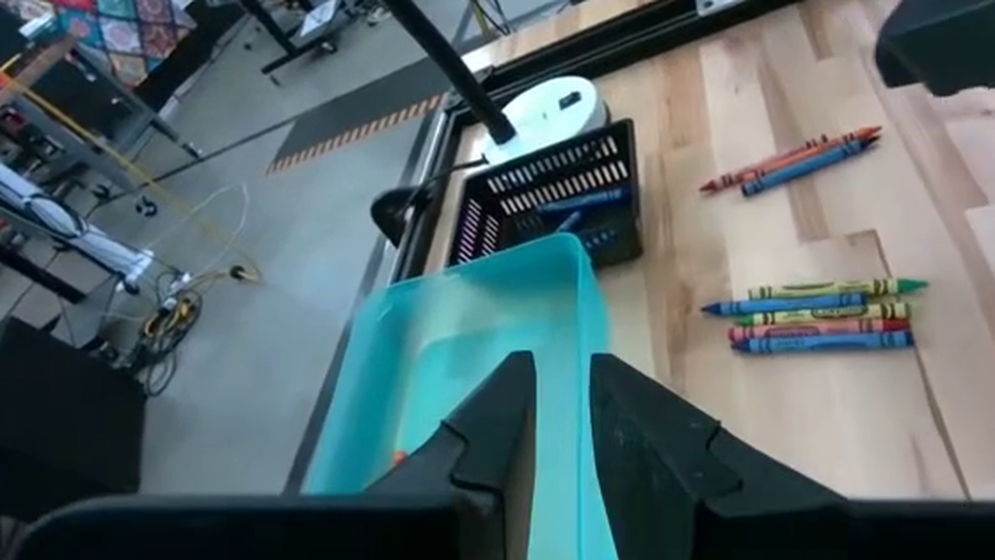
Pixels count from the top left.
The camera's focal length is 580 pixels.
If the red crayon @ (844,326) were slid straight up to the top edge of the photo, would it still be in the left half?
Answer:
No.
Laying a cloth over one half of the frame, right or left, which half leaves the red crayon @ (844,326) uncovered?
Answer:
Left.
